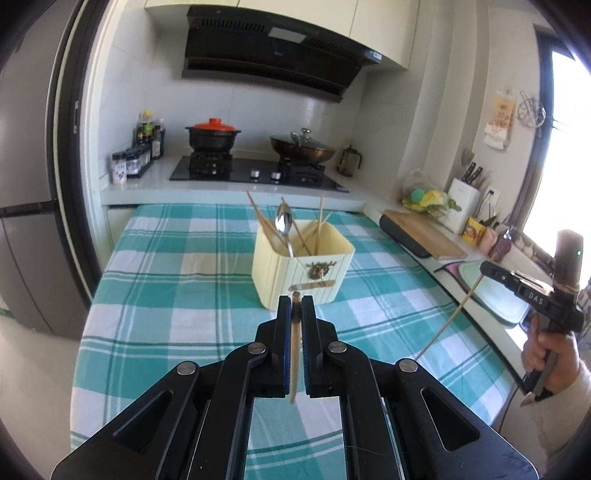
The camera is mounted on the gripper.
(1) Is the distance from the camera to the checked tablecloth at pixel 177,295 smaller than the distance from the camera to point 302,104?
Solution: Yes.
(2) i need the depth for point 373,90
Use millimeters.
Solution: 1084 millimeters.
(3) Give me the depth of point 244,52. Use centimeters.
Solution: 76 centimeters.
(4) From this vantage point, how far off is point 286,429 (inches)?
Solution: 9 inches.
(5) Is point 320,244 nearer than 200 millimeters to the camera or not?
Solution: No.
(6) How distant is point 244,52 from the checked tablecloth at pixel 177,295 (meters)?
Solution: 1.05 meters.
